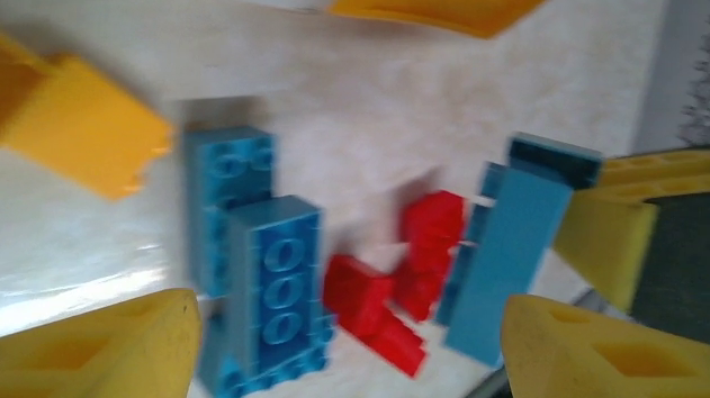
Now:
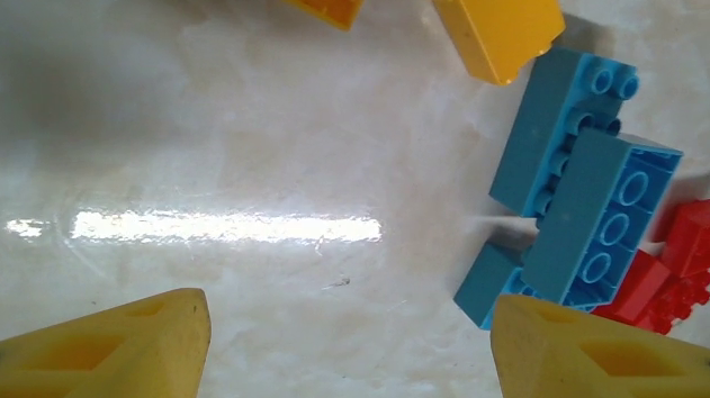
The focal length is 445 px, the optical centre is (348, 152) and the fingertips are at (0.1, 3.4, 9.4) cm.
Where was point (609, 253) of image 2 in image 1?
[292, 311]
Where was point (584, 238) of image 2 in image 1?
[247, 316]
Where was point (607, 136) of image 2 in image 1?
[238, 220]
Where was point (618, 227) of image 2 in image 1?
[287, 289]
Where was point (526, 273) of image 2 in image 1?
[229, 349]
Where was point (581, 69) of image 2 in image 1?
[203, 160]
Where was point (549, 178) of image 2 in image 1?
[217, 260]
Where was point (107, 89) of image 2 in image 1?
out of view
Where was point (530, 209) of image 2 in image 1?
[216, 290]
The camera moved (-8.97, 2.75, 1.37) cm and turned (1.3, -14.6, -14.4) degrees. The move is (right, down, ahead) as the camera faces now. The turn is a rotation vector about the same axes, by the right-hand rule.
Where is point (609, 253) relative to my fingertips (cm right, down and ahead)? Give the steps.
Same point in image 1: (292, 311)
Lens distortion: small
Corrected for the turn = (292, 311) rotated by (-1.3, 14.6, 14.4) degrees = (366, 316)
Disparity in x = 366 - 609 = -243 px
Pixels from centre = 366 - 348 = 18 px
Depth = (focal length * move right - pixels from centre * move ahead) / disparity = (445 * (-8.97) - 18 * 1.37) / (-243) = (-3991.65 - 24.66) / (-243) = -4016.31 / (-243) = 16.5 cm
Right of the camera = (x - centre x) * depth / focal length = (609 - 348) * 16.5 / 445 = 9.7 cm
Down from the camera = (y - centre y) * depth / focal length = (253 - 152) * 16.5 / 445 = 3.7 cm
Offset = (right, down, depth) - fingertips = (9.7, 3.7, 16.5) - (0.1, 3.4, 9.4) = (9.6, 0.3, 7.1) cm
Would the fingertips close on that exact spot? no
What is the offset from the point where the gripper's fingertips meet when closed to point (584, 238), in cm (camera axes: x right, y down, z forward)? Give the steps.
Same point in image 1: (247, 316)
Lens distortion: small
Corrected for the turn = (247, 316) rotated by (-1.3, 14.6, 14.4) degrees = (323, 306)
Disparity in x = 323 - 584 = -261 px
Pixels from centre = 323 - 348 = -25 px
Depth = (focal length * move right - pixels from centre * move ahead) / disparity = (445 * (-8.97) - (-25) * 1.37) / (-261) = (-3991.65 - (-34.25)) / (-261) = -3957.4 / (-261) = 15.2 cm
Right of the camera: about 8.2 cm
Down from the camera: about 3.0 cm
Offset = (right, down, depth) - fingertips = (8.2, 3.0, 15.2) - (0.1, 3.4, 9.4) = (8.1, -0.4, 5.8) cm
Would the fingertips close on that exact spot? no
